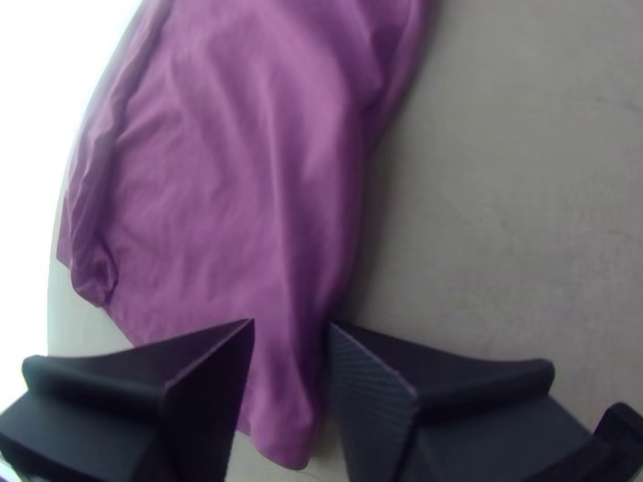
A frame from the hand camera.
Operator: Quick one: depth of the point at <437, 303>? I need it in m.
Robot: 0.10 m.
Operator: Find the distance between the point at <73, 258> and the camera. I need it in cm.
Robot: 19 cm.
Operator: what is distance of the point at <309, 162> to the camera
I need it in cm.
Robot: 11 cm.
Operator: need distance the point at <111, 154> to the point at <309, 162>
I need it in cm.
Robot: 20 cm.
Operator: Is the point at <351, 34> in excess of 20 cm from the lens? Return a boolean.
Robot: False
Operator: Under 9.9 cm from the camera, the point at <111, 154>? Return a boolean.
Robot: False
